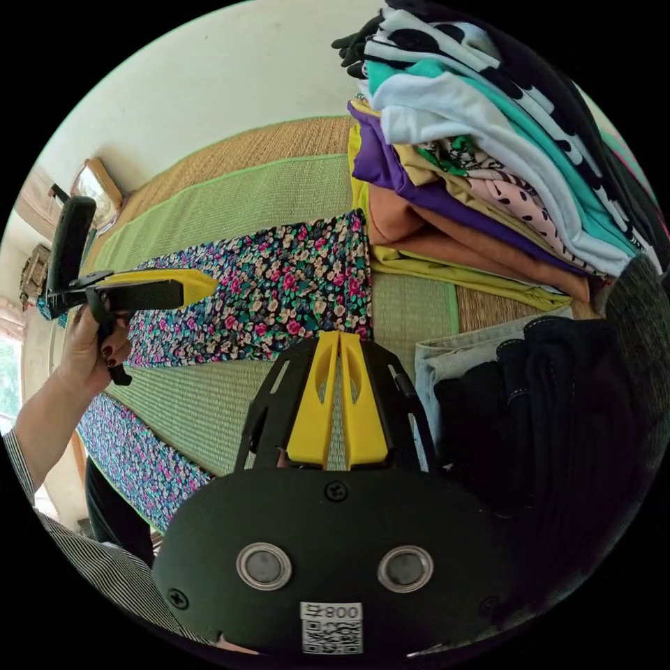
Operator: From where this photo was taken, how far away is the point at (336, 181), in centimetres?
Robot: 18.2
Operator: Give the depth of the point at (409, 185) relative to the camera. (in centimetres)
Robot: 7.1
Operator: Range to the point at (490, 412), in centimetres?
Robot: 6.7
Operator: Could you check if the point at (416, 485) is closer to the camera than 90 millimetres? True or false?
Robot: True
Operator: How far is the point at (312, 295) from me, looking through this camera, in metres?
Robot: 0.159
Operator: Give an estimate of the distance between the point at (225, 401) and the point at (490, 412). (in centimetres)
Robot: 19.1
